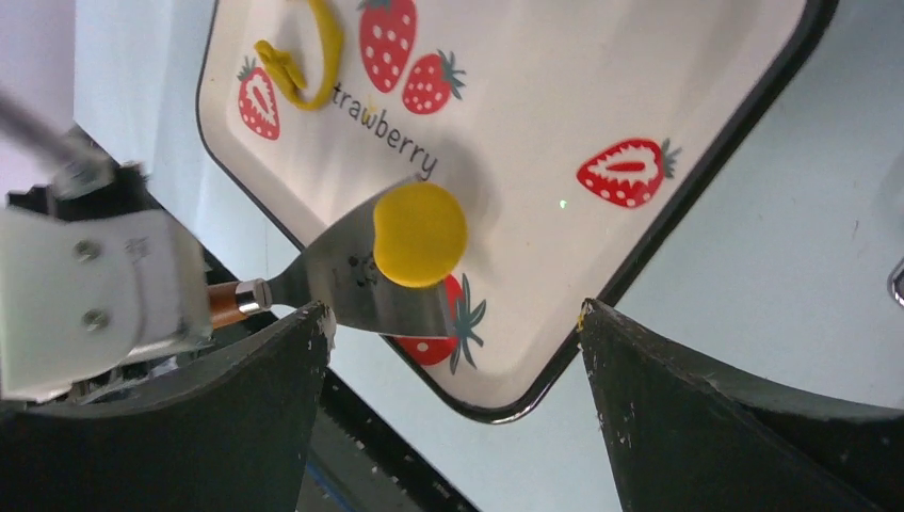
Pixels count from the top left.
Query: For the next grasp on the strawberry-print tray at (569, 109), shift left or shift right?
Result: right
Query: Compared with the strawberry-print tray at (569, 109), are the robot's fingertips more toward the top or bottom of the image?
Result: bottom
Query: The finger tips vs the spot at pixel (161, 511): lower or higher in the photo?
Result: higher
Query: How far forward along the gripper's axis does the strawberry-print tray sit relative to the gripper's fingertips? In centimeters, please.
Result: about 10.9cm
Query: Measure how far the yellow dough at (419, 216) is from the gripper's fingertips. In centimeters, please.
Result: about 8.8cm
